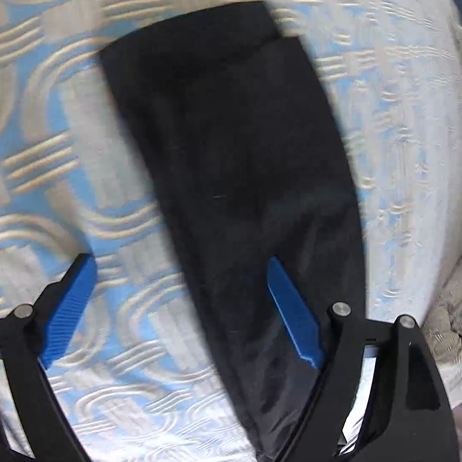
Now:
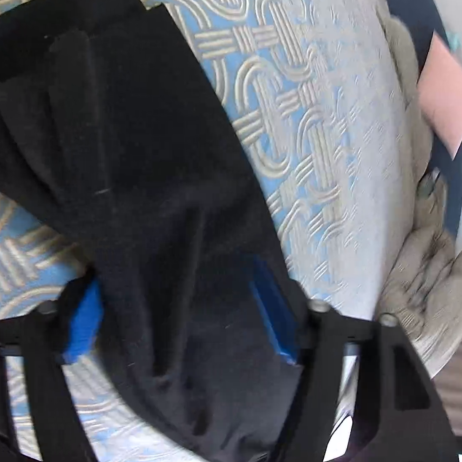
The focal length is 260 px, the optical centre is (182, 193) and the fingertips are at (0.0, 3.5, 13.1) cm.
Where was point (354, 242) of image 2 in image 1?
[416, 254]
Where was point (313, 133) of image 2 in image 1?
[398, 151]
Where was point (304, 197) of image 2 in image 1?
[385, 208]
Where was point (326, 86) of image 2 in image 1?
[411, 105]
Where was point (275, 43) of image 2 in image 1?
[374, 66]
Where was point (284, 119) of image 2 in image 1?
[377, 137]
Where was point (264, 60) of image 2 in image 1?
[365, 83]
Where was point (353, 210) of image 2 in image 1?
[420, 223]
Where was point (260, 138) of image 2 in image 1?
[359, 154]
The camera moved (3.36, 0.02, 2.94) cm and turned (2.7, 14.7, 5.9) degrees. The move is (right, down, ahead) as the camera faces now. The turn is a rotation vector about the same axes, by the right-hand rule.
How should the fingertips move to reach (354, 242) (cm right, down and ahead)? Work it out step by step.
Same point in image 1: (416, 254)
Lens distortion: too large to triangulate
Depth: about 26.1 cm
Right of the camera: about 20.9 cm
Down from the camera: about 6.0 cm
From the fingertips = (right, down, depth) - fingertips = (20.9, 6.0, 26.1) - (0.0, 3.5, 13.1) = (20.9, 2.5, 13.0) cm
Between the fingers? no
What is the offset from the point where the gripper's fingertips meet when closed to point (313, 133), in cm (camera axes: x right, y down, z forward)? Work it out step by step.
Same point in image 1: (398, 151)
Lens distortion: too large to triangulate
Depth: about 18.4 cm
Right of the camera: about 10.4 cm
Down from the camera: about -4.7 cm
From the fingertips = (right, down, depth) - fingertips = (10.4, -4.7, 18.4) - (0.0, 3.5, 13.1) = (10.4, -8.2, 5.3) cm
Between the fingers? no
